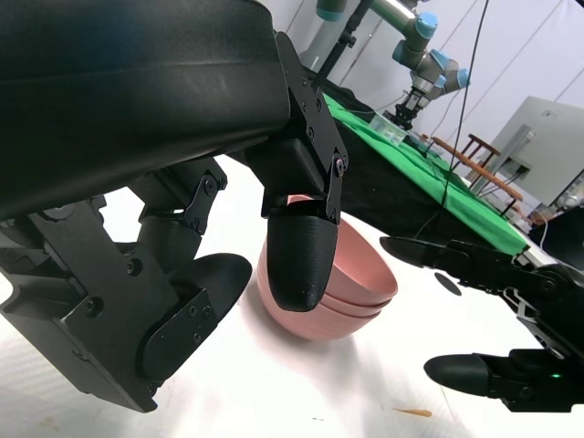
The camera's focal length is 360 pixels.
Relative to the camera, is point (551, 200) farther off than the green-covered table at (411, 164)? Answer yes or no. Yes
How far does the camera sit from point (422, 64) (cm)? 126
Distance, the green-covered table at (411, 164) to point (554, 378) (cm)? 81
Work out how far point (505, 88) is from the camera's viewpoint. (in cm) 204
Is it more than 100cm from the camera to point (512, 140)? Answer yes or no. Yes
Depth reading at point (293, 380) (cm)? 27
Which is farther out, point (554, 378) or point (314, 371)? point (314, 371)
